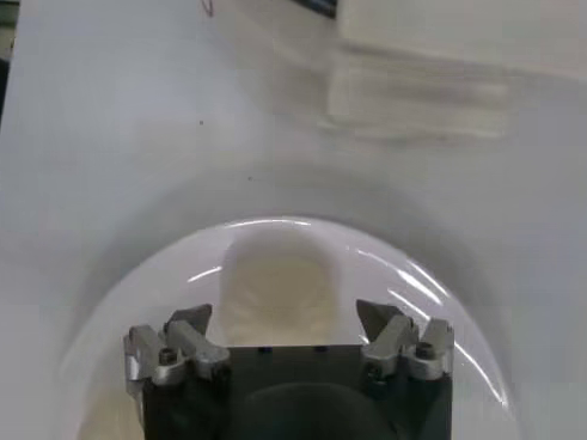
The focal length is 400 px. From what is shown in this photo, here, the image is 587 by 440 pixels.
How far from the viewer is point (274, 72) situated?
322mm

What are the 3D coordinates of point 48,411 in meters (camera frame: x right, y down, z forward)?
(-0.178, 0.139, 0.273)

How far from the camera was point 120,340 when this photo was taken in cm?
26.8

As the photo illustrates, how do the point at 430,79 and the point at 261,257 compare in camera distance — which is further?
the point at 430,79

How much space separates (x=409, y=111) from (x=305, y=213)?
0.12m

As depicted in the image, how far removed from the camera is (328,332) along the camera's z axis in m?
0.29

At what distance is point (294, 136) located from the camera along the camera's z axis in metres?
0.32

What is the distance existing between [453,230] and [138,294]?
0.788 ft

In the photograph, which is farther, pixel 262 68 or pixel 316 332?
pixel 262 68

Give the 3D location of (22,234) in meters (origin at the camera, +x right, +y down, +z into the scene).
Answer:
(-0.209, 0.011, 0.291)

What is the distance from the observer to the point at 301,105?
12.57 inches

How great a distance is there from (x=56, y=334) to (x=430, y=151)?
32.0 centimetres

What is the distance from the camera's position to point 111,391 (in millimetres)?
266

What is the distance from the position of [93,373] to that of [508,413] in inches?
11.31

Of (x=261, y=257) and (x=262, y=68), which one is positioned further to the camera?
(x=262, y=68)

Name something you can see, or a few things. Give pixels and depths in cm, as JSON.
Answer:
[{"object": "pale bun", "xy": [275, 287], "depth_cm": 28.4}]

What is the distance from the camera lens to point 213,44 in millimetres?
323

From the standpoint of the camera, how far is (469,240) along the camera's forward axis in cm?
31.0
